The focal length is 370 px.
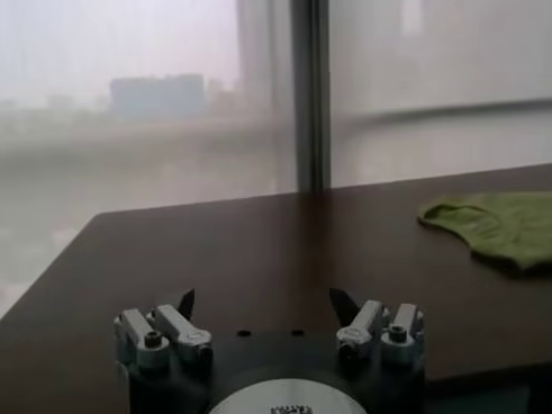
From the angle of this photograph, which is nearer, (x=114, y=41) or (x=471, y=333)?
(x=471, y=333)

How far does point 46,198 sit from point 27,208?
0.055 meters

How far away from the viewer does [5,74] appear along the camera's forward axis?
796mm

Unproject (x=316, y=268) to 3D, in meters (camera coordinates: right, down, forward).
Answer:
(0.053, 0.081, 0.496)

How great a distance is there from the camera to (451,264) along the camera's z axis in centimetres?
48.8

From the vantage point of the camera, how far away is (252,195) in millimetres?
1018

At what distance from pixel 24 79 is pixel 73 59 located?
0.402 feet

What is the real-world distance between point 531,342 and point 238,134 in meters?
0.770

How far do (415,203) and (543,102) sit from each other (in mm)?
727

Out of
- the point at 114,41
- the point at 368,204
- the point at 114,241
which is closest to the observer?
the point at 114,241

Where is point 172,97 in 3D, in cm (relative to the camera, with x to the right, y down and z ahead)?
(-25.7, -27.1, 90.2)

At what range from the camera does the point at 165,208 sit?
0.774 metres

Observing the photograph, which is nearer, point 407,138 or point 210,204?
point 210,204

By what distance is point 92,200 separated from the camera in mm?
926

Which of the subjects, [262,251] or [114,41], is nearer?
[262,251]

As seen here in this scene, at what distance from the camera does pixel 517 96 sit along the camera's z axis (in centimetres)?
111.5

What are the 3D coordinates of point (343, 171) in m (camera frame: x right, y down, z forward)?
(0.190, -0.100, 1.069)

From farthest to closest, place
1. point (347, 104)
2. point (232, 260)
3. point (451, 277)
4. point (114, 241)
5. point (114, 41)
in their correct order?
point (347, 104) > point (114, 41) > point (114, 241) > point (232, 260) > point (451, 277)

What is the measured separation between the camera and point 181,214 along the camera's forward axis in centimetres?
73.6

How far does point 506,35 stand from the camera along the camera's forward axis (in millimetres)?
1056

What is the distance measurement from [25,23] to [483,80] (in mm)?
1182

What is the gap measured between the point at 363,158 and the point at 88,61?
75.4cm

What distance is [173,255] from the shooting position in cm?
54.8
